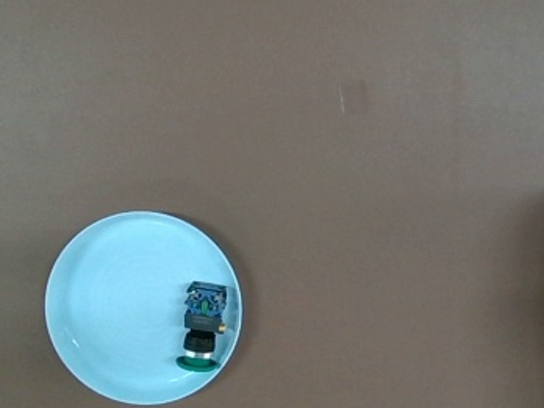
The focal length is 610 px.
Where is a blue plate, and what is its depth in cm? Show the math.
Location: (105, 304)
Endpoints: (73, 238), (213, 378)
Apparent size = √((213 - 73)² + (378 - 238)²) = 198 px
True size ≈ 18.5 cm
Depth = focal length × true size / apparent size = 610 × 18.5 / 198 = 57.0 cm
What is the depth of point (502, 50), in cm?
56.0
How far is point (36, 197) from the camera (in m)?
0.58
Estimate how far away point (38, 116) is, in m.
0.57
